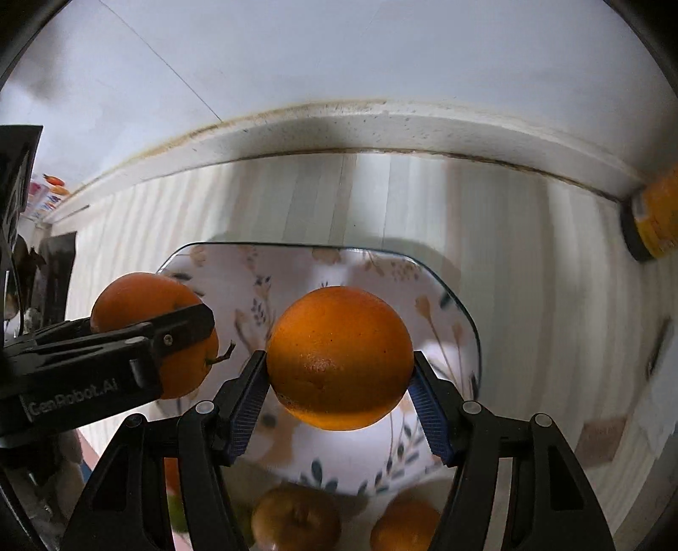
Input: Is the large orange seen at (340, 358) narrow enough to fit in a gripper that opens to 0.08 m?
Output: Yes.
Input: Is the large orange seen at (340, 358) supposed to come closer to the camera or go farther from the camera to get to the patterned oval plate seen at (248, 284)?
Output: Farther.
